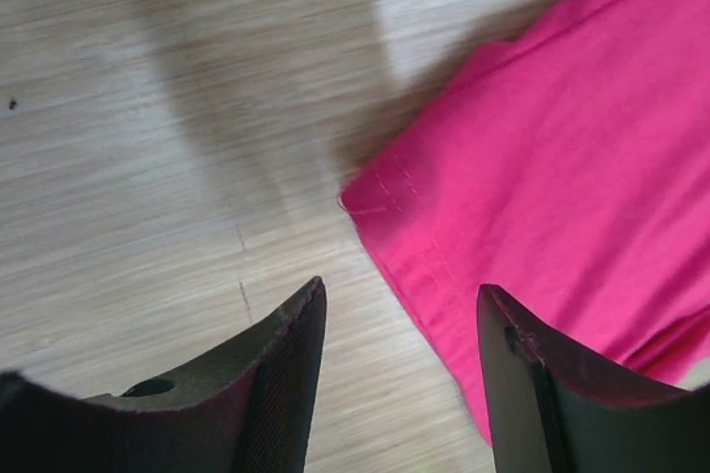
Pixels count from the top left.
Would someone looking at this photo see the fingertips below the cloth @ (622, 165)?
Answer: Yes.
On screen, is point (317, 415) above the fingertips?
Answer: No.
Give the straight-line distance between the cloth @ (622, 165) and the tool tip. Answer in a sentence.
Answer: The cloth @ (622, 165) lies roughly 102 mm from the fingertips.
